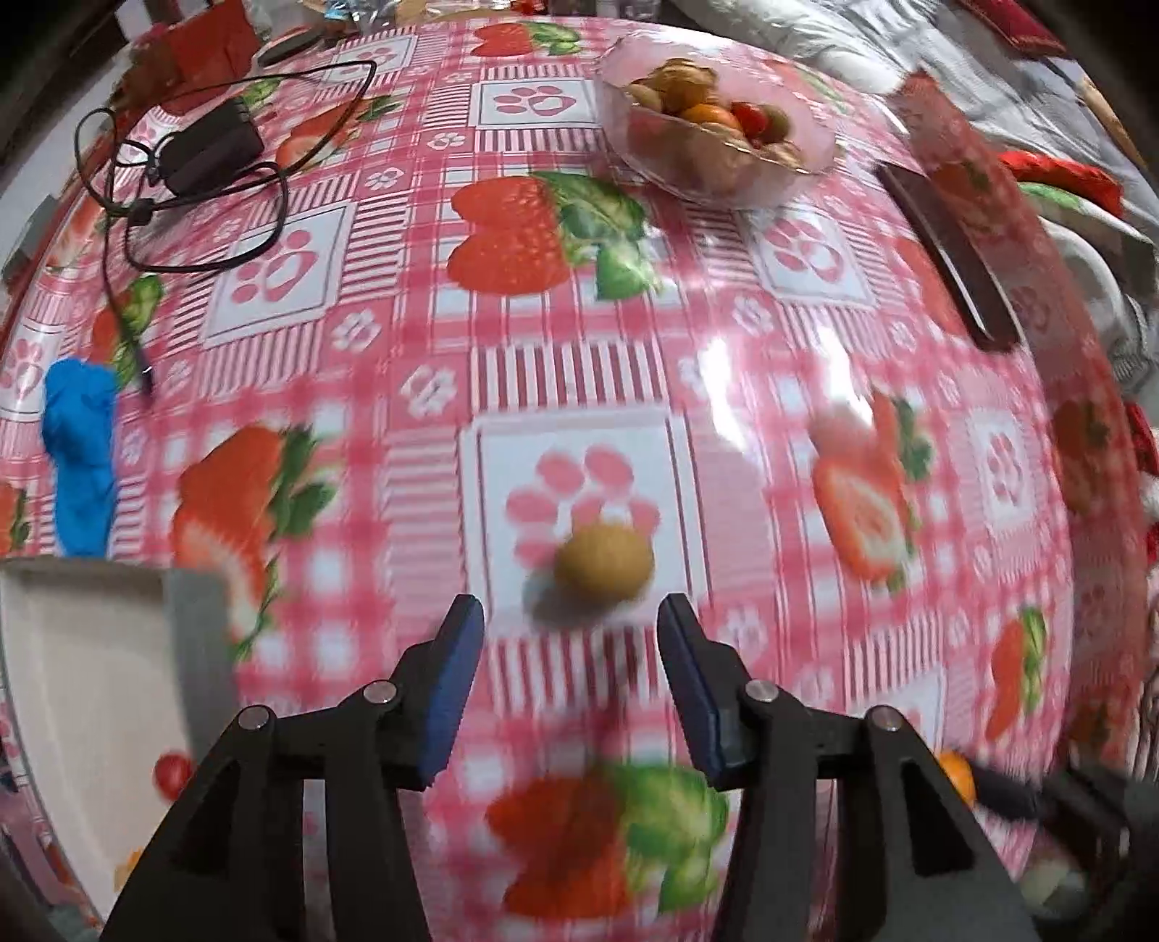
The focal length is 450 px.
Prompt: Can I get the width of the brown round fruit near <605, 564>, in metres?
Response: 0.027

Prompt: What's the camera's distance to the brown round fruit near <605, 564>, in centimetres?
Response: 12.8

